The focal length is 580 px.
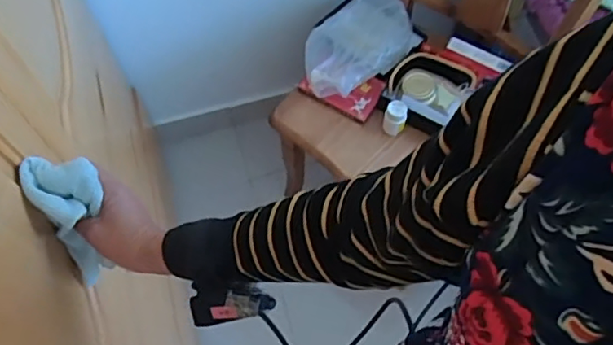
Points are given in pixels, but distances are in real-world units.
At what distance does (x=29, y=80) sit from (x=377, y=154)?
2.131 feet

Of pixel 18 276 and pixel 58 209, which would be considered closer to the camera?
pixel 18 276

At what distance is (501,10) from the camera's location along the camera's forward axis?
1.127 metres

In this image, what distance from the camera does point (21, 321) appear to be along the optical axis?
47.7 cm

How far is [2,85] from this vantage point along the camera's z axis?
1.814ft

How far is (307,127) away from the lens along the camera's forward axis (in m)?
1.128

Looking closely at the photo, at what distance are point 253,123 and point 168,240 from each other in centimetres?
109.1

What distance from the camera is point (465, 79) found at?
113.1cm

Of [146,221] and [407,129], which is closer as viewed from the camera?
[146,221]

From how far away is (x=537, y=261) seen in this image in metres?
0.219

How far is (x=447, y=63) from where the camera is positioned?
3.722 ft

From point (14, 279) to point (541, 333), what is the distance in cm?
42.5

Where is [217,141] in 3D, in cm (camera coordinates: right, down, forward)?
(-24.8, -8.5, 161.7)

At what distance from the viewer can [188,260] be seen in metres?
0.533

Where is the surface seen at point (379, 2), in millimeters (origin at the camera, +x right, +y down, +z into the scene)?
(153, -357, 1223)

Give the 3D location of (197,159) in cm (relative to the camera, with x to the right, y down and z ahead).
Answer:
(-30.3, -3.5, 162.3)

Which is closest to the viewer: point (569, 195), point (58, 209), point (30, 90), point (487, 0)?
point (569, 195)

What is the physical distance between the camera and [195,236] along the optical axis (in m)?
0.532

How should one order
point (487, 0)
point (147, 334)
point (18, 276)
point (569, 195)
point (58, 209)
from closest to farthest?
point (569, 195), point (18, 276), point (58, 209), point (147, 334), point (487, 0)

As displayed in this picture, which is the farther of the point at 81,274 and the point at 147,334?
the point at 147,334

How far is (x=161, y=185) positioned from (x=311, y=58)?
0.496 metres

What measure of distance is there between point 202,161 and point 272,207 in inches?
46.15

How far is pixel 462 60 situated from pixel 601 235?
3.195 feet
